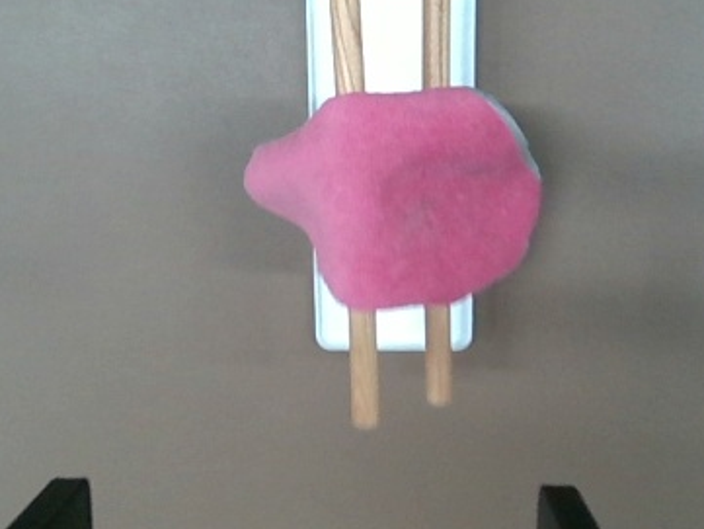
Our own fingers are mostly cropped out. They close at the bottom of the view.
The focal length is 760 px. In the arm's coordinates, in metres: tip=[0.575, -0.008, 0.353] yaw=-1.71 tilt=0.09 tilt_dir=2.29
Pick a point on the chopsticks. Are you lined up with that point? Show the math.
Chopsticks: at (363, 369)
Going straight down, the gripper lands at: (369, 297)
Error right in the image ≈ -0.004 m
Error up in the image ≈ -0.040 m
Image right, in the arm's axes = (cos(yaw), sin(yaw)) = (cos(-1.71), sin(-1.71)) = (-0.139, -0.990)
Image up, in the arm's axes = (-sin(yaw), cos(yaw)) = (0.990, -0.139)
Move = error right × image right + error up × image up = -0.004 × (-0.139, -0.990) + (-0.040) × (0.990, -0.139) = (-0.039, 0.010) m
New position = tip + move = (0.575, -0.008) + (-0.039, 0.010) = (0.536, 0.002) m
Length of the move = √((-0.039)² + 0.010²) = 0.040 m
Lined up (within 0.02 m)? 0.040 ≥ 0.02, so no
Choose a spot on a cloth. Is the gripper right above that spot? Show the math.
Cloth: at (402, 219)
Going straight down, the gripper lands at: (369, 297)
Error right in the image ≈ 0.018 m
Error up in the image ≈ 0.039 m
Image right, in the arm's axes = (cos(yaw), sin(yaw)) = (cos(-1.71), sin(-1.71)) = (-0.139, -0.990)
Image up, in the arm's axes = (-sin(yaw), cos(yaw)) = (0.990, -0.139)
Move = error right × image right + error up × image up = 0.018 × (-0.139, -0.990) + 0.039 × (0.990, -0.139) = (0.036, -0.023) m
New position = tip + move = (0.575, -0.008) + (0.036, -0.023) = (0.611, -0.031) m
Length of the move = √(0.036² + (-0.023)²) = 0.043 m
Lined up (within 0.02 m)? 0.043 ≥ 0.02, so no
